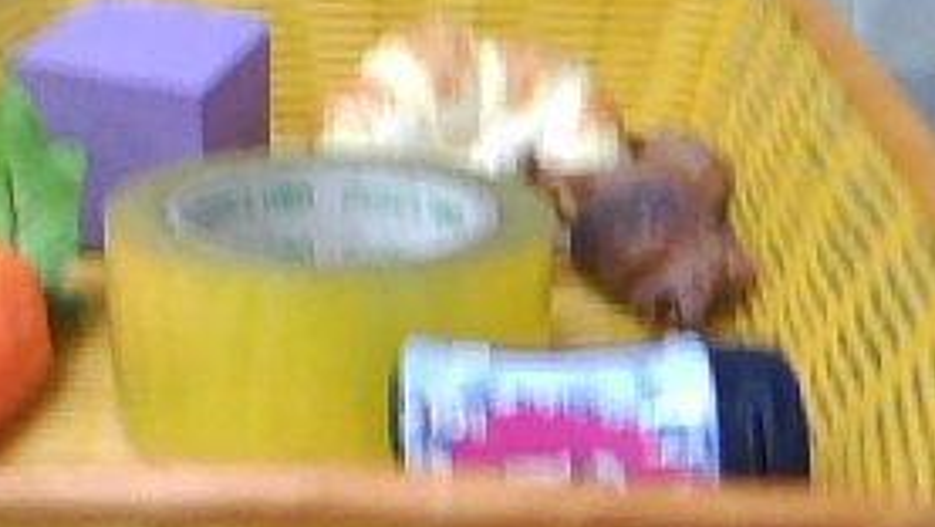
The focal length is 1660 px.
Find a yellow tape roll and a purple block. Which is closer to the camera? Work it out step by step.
Yellow tape roll: at (275, 282), depth ~ 36.1 cm
Purple block: at (146, 79), depth ~ 48.4 cm
Depths: 36.1 < 48.4
Answer: yellow tape roll
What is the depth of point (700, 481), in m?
0.306
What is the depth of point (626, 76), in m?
0.607
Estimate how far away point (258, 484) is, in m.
0.260
